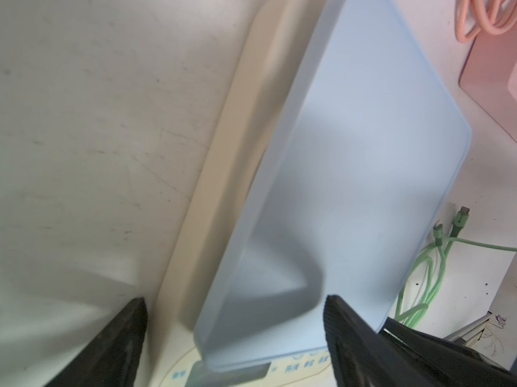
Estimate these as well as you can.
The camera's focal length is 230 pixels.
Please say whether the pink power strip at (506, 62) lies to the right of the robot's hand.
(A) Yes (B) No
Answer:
(A)
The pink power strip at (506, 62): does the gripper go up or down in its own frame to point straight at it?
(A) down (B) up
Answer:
(B)
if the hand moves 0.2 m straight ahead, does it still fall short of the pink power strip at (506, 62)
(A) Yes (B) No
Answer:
(B)
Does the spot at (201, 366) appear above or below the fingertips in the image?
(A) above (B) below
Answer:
(B)
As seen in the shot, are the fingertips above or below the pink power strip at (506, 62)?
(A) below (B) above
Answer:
(A)
